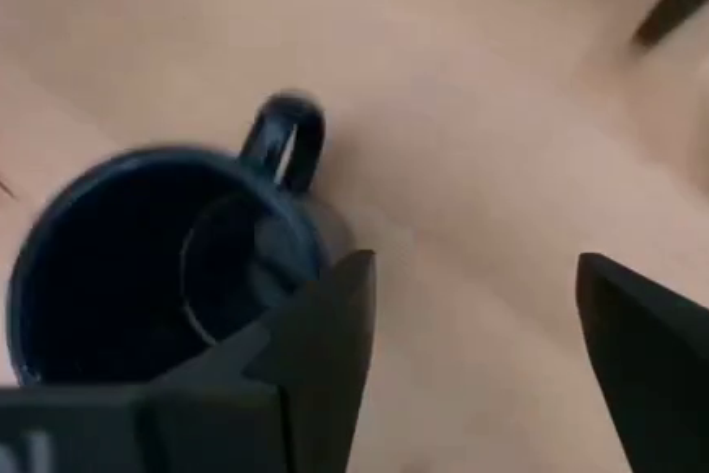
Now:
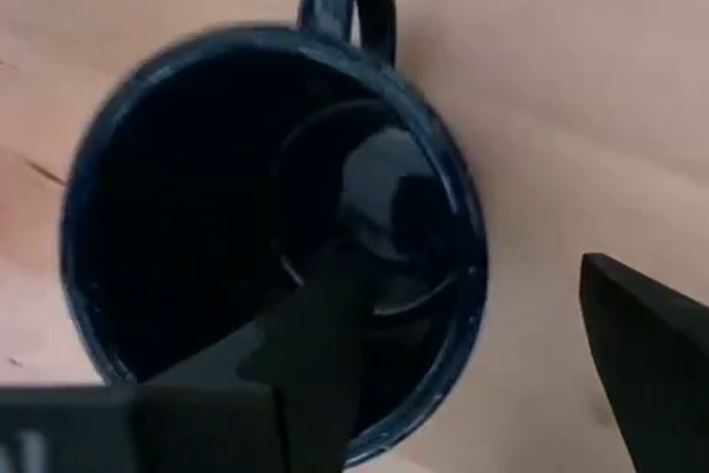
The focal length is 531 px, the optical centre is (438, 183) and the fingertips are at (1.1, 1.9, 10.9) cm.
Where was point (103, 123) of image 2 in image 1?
[79, 185]
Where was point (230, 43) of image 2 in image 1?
[188, 157]
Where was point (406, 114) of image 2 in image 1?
[290, 231]
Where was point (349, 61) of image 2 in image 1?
[268, 188]
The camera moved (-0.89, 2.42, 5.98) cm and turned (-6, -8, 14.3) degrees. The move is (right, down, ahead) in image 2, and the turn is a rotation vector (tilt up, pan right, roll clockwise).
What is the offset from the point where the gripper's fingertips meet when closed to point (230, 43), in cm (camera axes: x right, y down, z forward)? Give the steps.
In image 1: (188, 157)
Lens distortion: small
With the camera's turn undone = (188, 157) rotated by (6, 8, -14.3) degrees = (267, 155)
Parallax in y = 155 − 43 = 112 px
Pixels from centre = 155 − 183 = -28 px
Depth = (focal length × move down − pixels from centre × move ahead) / parallax = (531 × 2.42 − (-28) × 5.98) / 112 = (1285.02 − (-167.44)) / 112 = 1452.46 / 112 = 13.0 cm
Right of the camera = (x − centre x) × depth / focal length = (230 − 438) × 13.0 / 531 = -5.1 cm
Down from the camera = (y − centre y) × depth / focal length = (43 − 183) × 13.0 / 531 = -3.4 cm
From the fingertips = (right, down, depth) − fingertips = (-5.1, -3.4, 13.0) − (1.1, 1.9, 10.9) = (-6.2, -5.3, 2.1) cm
Between the fingers? no
